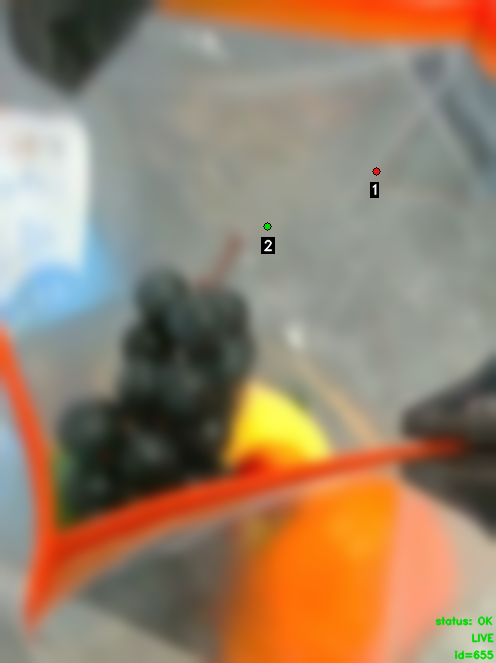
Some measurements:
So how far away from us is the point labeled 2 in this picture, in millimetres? 513 millimeters
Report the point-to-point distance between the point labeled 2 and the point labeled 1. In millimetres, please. 84 millimeters
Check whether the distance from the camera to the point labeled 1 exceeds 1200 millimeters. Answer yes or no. No
